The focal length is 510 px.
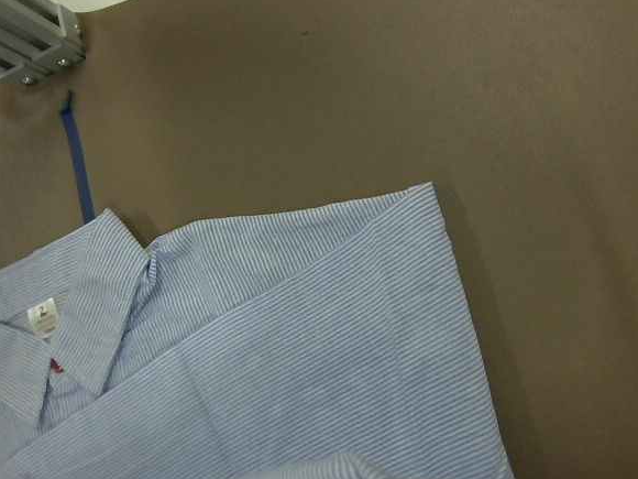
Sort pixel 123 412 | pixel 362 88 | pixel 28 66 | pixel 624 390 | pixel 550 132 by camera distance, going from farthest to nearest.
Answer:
1. pixel 28 66
2. pixel 123 412
3. pixel 362 88
4. pixel 550 132
5. pixel 624 390

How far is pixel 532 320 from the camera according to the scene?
26.8cm

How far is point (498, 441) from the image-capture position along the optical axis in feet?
0.845

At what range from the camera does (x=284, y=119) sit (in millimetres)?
325

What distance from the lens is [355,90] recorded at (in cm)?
31.2

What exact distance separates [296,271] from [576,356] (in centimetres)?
16.1

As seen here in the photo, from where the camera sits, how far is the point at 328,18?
0.322m

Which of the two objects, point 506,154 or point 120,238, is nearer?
point 506,154

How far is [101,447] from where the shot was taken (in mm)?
340

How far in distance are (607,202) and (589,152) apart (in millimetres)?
28

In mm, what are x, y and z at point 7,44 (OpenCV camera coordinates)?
(-206, -129, 341)

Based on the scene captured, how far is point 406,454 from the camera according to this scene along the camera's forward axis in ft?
0.906

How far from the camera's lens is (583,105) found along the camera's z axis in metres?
0.271

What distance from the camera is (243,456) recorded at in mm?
308

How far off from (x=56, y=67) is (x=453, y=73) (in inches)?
11.07

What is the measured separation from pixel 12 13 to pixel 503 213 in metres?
0.317

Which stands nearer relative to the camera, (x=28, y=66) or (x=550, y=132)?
(x=550, y=132)

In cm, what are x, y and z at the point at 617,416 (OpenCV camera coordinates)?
(15.1, 9.0, 25.2)

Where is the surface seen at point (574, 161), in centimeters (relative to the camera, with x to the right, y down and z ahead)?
(13.7, -4.2, 26.9)

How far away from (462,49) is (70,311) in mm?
307

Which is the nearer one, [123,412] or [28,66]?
[123,412]

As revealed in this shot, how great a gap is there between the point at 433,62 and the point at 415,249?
11.2 centimetres

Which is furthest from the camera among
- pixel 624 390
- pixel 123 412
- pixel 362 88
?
pixel 123 412
